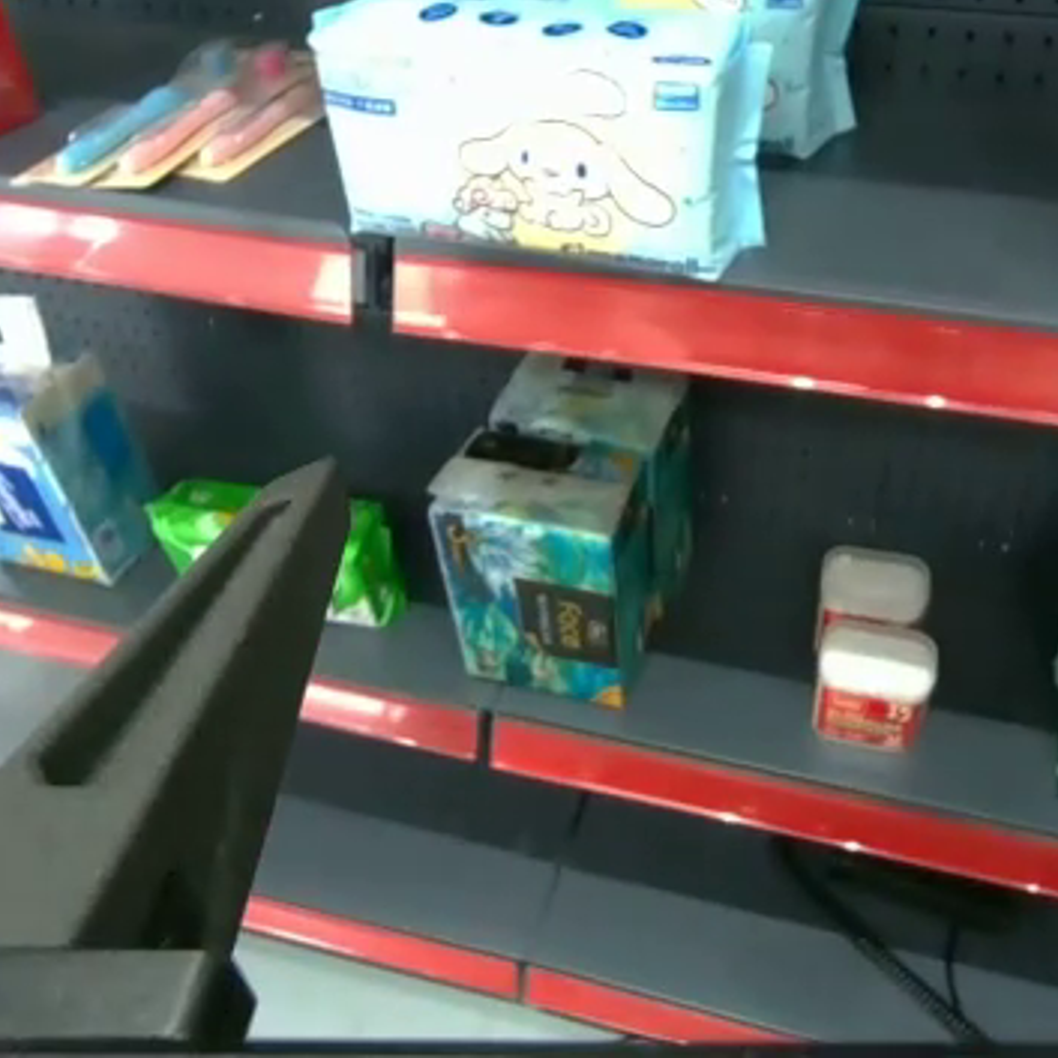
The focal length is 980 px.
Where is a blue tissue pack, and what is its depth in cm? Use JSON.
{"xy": [546, 124], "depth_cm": 43.7}
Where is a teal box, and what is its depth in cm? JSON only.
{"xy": [19, 433], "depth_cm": 74.3}
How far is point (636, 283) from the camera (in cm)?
47.7
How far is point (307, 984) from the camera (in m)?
1.080
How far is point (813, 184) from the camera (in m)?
0.551
